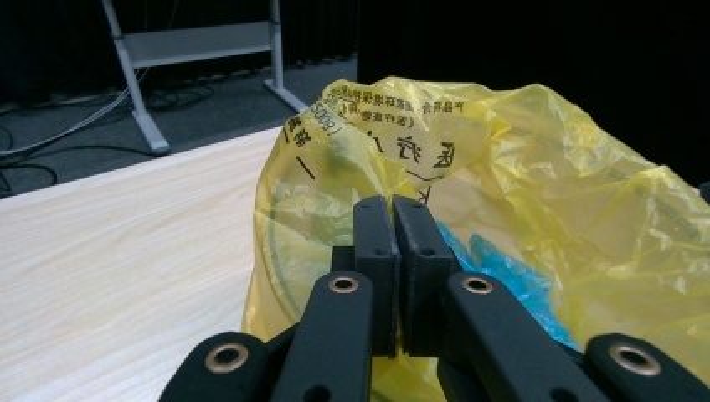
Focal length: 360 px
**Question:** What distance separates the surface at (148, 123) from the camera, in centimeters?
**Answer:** around 168 cm

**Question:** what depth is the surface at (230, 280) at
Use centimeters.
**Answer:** around 30 cm

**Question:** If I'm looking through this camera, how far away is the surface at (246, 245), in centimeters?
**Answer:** around 33 cm

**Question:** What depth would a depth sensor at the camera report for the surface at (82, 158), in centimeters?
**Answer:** around 152 cm

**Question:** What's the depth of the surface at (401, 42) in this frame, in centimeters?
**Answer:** around 146 cm

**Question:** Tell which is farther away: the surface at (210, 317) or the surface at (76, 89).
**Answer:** the surface at (76, 89)

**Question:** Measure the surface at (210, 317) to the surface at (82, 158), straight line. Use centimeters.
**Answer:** around 165 cm

